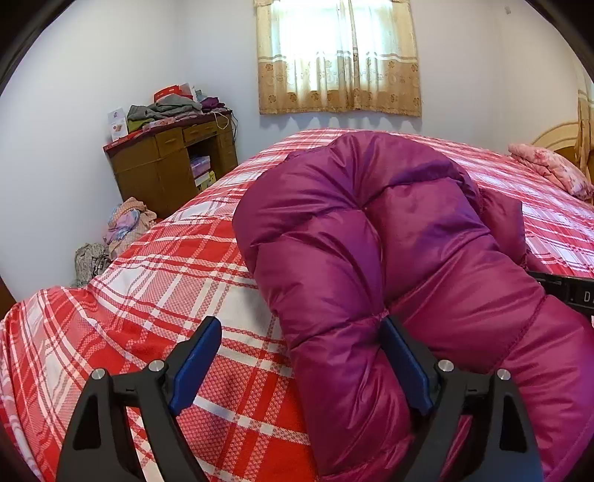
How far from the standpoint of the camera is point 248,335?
15.1cm

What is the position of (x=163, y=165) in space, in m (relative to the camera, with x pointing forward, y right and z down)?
(1.200, -0.868, -0.584)

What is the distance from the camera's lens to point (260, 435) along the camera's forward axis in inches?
3.86

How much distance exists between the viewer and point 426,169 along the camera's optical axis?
5.38 inches

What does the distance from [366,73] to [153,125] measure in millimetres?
1718

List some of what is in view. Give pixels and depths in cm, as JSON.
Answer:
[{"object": "red-and-white plaid bedspread", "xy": [178, 281], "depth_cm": 19.6}]

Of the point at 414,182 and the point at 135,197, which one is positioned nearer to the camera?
the point at 414,182

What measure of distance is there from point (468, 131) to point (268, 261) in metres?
2.47

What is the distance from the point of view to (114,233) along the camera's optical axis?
1133mm

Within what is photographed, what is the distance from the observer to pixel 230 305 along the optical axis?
0.567ft

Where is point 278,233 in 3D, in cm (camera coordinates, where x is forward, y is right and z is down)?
(13.2, -1.1, -1.3)

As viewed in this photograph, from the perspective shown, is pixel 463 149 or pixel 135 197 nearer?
pixel 463 149

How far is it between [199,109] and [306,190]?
1.89 metres

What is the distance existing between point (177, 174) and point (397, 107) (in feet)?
6.14

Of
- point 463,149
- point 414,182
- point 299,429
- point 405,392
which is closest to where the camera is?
point 405,392

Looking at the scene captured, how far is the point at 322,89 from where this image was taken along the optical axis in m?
1.61

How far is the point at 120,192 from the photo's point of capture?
52.28 inches

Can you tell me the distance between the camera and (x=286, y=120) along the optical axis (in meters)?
1.90
